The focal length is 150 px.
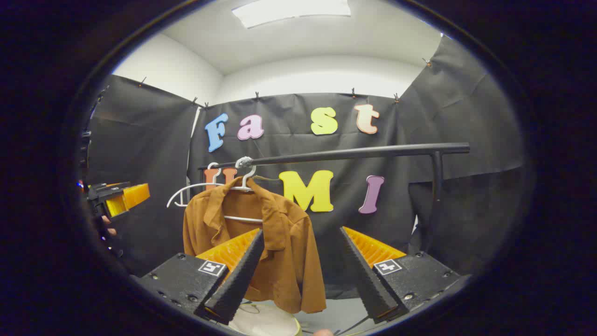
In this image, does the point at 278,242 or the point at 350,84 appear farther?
the point at 350,84

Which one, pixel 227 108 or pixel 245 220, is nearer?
pixel 245 220

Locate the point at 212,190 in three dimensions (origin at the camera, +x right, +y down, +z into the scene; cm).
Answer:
(-24.5, 5.8, 36.9)

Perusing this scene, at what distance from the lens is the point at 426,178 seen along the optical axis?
674 millimetres

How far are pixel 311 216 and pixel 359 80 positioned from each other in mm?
1685

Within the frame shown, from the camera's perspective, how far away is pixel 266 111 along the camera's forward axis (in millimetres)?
1072

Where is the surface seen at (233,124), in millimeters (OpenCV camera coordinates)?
(-534, -431, 1068)

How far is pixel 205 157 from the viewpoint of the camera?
103.1 cm

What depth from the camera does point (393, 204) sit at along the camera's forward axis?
2.850 ft

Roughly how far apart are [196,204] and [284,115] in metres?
0.945

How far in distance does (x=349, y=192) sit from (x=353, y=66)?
1.790 meters

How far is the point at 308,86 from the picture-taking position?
145.7cm

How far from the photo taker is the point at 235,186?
391 mm

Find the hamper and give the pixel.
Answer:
(264,322)

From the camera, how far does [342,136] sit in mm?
1005

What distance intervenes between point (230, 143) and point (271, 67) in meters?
1.573

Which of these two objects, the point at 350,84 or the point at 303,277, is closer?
the point at 303,277

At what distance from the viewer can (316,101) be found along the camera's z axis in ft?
3.507
